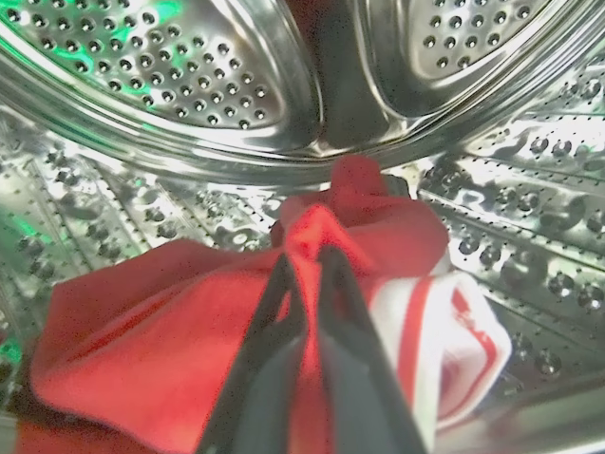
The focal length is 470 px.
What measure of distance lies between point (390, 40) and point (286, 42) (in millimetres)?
79

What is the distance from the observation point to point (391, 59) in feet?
1.20

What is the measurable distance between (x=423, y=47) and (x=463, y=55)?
3.3 centimetres

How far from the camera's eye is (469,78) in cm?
37.5

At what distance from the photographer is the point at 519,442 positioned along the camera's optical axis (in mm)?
161

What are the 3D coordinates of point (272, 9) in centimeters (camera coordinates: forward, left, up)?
(33.8, 2.2, 15.6)

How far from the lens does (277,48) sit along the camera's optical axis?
1.182ft

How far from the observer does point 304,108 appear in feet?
1.30

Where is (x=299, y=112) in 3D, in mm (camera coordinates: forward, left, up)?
(398, 2, 97)

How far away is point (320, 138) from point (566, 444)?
1.036ft

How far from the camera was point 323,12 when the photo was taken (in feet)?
1.10

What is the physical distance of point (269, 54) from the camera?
363mm

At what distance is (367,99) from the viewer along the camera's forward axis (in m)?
0.39

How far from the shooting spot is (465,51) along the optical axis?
1.185ft

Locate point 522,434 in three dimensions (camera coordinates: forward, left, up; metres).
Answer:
(0.164, -0.080, -0.075)
